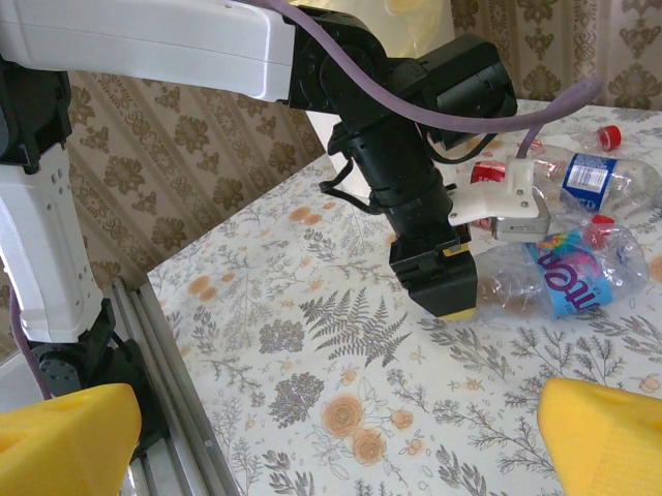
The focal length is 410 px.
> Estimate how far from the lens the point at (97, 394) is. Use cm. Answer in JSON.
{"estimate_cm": 8.3}
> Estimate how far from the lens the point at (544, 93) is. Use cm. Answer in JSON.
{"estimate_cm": 68.6}
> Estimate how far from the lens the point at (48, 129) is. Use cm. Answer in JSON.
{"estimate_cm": 31.1}
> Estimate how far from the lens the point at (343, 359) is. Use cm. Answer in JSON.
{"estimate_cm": 43.1}
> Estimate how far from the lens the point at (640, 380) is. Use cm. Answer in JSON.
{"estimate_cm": 31.1}
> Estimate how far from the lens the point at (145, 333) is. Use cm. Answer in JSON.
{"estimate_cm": 60.4}
